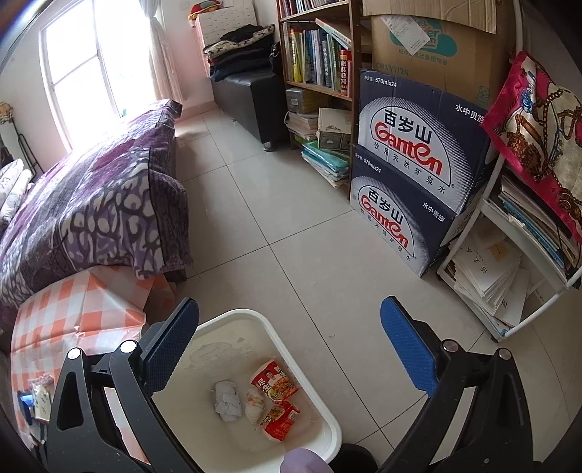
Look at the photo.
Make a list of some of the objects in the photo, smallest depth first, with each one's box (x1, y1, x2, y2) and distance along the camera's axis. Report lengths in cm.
red snack wrapper: [261, 401, 300, 442]; 32.5 cm
crumpled white tissue: [215, 380, 242, 422]; 35.1 cm
dark blue cardboard box: [358, 70, 497, 214]; 35.5 cm
red snack wrapper: [251, 360, 298, 403]; 37.8 cm
dark blue cardboard box: [350, 145, 480, 276]; 49.3 cm
paper stack: [302, 140, 349, 187]; 71.0 cm
black leather sofa: [212, 68, 289, 151]; 85.2 cm

